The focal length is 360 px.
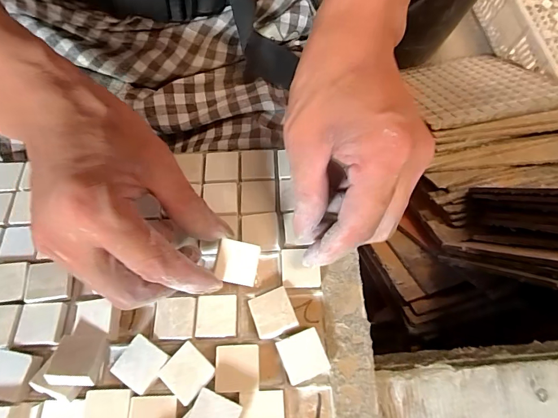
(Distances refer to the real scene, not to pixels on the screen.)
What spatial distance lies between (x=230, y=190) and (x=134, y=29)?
141mm

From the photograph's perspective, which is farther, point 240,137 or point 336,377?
point 240,137

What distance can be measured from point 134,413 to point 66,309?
8.4 centimetres

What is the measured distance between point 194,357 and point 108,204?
0.107m

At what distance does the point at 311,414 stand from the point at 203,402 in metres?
0.064

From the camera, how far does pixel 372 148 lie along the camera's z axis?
6.56 inches

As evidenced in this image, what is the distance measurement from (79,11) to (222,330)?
9.68 inches

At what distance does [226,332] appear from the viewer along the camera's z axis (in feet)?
0.736

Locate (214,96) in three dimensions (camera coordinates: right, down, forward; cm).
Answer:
(-5.6, -9.7, 31.2)

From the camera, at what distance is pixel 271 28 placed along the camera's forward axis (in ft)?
0.982

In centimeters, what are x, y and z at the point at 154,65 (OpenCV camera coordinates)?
(-10.1, -11.6, 29.4)

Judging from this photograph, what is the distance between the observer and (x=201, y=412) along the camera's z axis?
0.193 m

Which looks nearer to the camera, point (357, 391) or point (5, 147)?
point (357, 391)

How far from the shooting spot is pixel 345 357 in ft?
0.731

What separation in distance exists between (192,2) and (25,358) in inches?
10.16

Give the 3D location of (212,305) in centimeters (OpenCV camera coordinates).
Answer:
(-4.2, 6.2, 23.2)

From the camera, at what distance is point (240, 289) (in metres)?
0.244

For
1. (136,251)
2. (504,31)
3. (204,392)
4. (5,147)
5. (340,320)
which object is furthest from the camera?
(504,31)

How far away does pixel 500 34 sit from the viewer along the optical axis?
96.3 centimetres

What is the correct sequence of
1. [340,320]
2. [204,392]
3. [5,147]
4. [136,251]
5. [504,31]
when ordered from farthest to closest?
[504,31] → [5,147] → [340,320] → [204,392] → [136,251]

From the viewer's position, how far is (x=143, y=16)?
0.263 m

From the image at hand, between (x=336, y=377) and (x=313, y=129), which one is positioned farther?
(x=336, y=377)

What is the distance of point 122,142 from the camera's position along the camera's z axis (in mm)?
183
